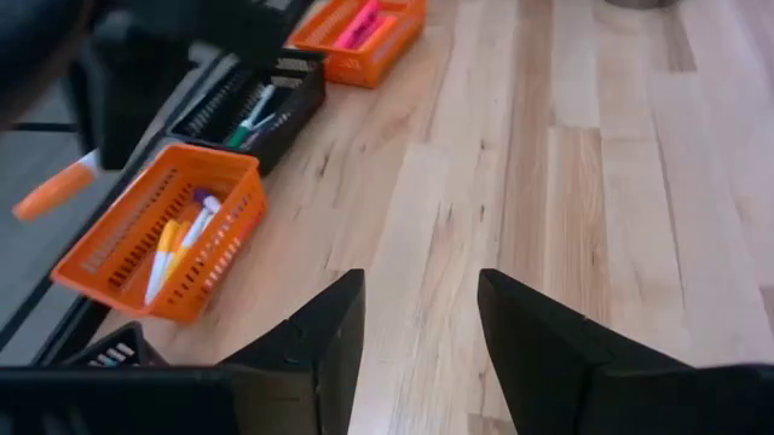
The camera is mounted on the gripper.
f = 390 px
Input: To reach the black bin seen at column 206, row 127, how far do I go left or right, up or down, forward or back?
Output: left by 0.212 m, up by 0.006 m and forward by 0.338 m
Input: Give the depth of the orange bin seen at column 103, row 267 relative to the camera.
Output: 0.335 m
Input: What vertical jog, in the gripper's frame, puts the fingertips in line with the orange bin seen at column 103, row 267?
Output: down by 0.097 m
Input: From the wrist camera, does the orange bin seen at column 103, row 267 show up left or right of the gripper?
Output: left
